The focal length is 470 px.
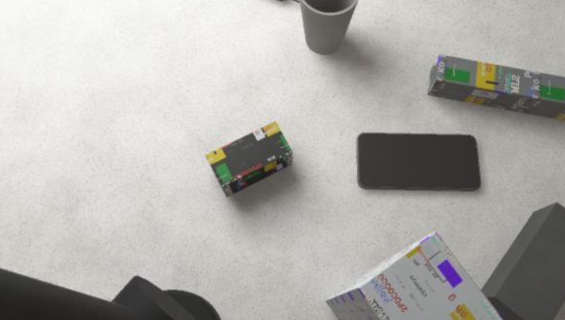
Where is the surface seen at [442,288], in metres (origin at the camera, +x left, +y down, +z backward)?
(-0.092, 0.074, -0.264)

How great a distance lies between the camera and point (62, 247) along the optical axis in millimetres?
574

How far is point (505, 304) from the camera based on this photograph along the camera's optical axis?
48.6 cm

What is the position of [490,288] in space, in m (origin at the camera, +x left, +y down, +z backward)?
(-0.236, 0.145, -0.517)

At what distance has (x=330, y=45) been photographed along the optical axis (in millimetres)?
621

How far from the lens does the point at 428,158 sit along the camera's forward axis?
588 millimetres

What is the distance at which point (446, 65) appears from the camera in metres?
0.589

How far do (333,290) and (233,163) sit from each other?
19.0 cm

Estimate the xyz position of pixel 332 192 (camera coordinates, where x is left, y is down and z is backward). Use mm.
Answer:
(-63, 41, -586)

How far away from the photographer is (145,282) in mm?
421

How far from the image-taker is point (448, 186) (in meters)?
0.576

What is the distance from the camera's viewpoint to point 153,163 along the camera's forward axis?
1.983 ft

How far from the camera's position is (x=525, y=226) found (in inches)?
22.08
